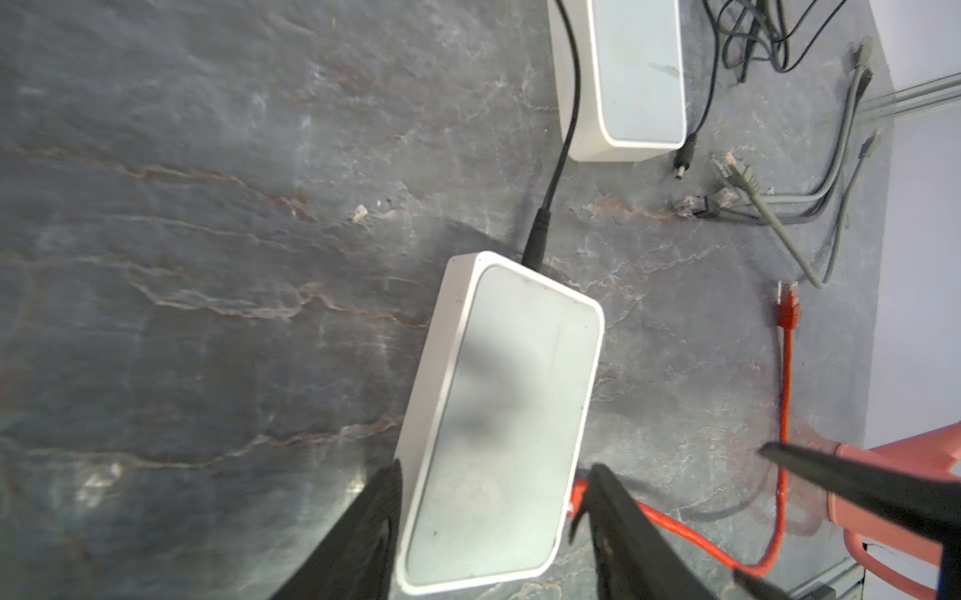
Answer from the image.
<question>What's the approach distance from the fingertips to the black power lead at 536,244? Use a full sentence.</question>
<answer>In the gripper's forward direction, the gap from the tips to the black power lead at 536,244 measures 68 mm.</answer>
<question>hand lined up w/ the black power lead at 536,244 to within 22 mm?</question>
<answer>No.</answer>
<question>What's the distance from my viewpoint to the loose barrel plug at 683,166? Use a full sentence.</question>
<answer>The loose barrel plug at 683,166 is at a depth of 208 mm.</answer>
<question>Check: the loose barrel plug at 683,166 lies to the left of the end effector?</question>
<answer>No.</answer>
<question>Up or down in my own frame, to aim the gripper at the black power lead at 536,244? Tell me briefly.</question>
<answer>Shift up.</answer>
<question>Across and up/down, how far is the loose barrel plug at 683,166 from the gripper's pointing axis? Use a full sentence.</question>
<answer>It's 124 mm to the right and 60 mm up in the gripper's frame.</answer>
